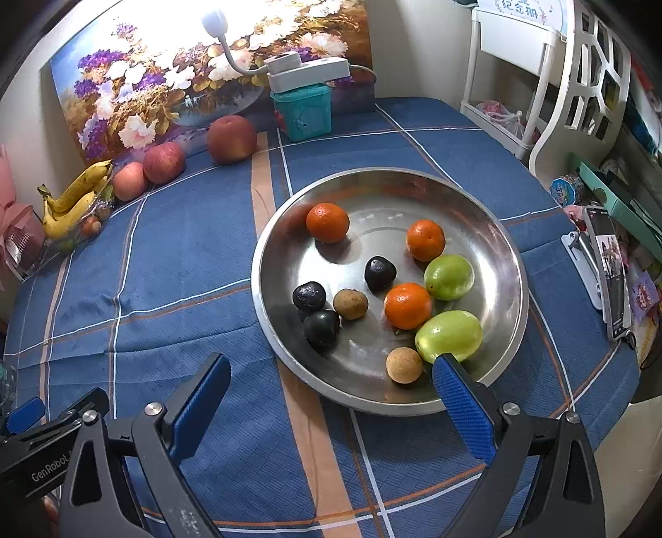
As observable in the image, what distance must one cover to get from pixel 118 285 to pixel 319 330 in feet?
0.89

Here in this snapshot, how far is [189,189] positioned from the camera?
0.31 metres

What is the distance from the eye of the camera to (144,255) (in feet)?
0.85

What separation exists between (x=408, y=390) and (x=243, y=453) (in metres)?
0.13

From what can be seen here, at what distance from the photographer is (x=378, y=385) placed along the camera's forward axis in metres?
0.17

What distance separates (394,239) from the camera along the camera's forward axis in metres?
0.24

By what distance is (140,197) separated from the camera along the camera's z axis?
1.068 ft

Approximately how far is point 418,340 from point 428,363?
23 millimetres

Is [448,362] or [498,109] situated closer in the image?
[448,362]

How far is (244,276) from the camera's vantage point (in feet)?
0.76

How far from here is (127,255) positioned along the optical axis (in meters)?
0.26

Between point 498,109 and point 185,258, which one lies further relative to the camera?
point 498,109

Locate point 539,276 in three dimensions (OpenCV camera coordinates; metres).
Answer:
(0.226, -0.009, 0.205)

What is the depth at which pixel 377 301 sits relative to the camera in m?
0.21

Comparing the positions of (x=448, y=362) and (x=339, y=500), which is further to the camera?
(x=339, y=500)

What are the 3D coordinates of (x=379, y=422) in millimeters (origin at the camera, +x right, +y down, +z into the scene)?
(36, 99, 161)

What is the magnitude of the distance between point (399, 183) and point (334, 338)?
17.6 cm

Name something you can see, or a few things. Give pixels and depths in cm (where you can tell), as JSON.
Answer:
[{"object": "flower painting", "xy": [166, 70]}, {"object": "phone", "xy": [612, 269]}, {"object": "round steel plate", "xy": [503, 248], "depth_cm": 19.5}, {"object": "teal box", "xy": [304, 110], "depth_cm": 30.3}, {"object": "white shelf", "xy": [546, 72]}]
